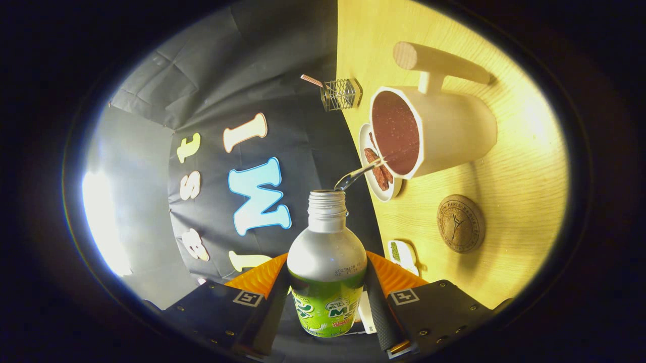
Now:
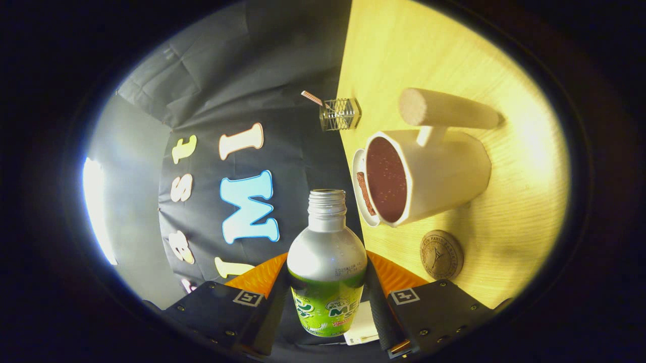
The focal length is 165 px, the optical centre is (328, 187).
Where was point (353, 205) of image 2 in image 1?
[361, 183]
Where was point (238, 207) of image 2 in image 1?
[248, 197]
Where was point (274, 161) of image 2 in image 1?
[280, 148]
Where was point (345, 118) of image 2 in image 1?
[347, 97]
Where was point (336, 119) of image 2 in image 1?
[338, 99]
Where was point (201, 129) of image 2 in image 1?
[203, 126]
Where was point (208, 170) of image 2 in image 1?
[215, 164]
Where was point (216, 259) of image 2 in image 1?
[230, 253]
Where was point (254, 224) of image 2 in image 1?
[265, 213]
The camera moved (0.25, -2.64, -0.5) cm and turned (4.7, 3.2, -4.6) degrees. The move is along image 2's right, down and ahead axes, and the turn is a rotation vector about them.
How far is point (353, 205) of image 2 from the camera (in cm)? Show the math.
In image 1: (361, 183)
Lens distortion: small
Without the rotation = (361, 183) rotated by (-4.7, -3.2, 4.6) degrees = (351, 199)
Parallax in y = 199 - 205 = -6 px, too small to triangulate
Depth ≈ 63.4 cm
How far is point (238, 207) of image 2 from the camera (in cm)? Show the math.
In image 1: (248, 197)
Lens distortion: too large to triangulate
Depth ≈ 64.6 cm
